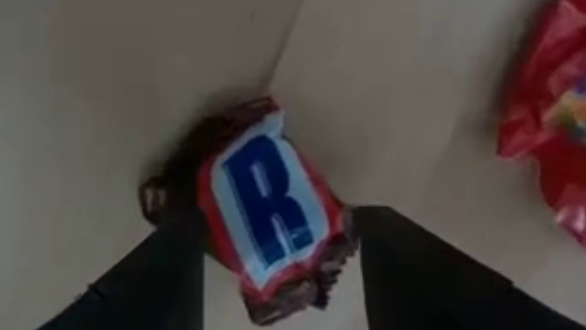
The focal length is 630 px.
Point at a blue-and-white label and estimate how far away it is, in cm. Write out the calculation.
Pixel: (270, 207)
Endpoints: (239, 137), (295, 262)
Span in pixels = √((295 − 239)² + (262 − 137)²) = 137 px
Real span ≈ 2.7 cm
Distance from the camera = focal length × real span / span in pixels = 630 × 2.7 / 137 = 12.4 cm
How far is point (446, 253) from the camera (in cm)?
8.4
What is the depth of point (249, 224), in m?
0.122
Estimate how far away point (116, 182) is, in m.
0.133
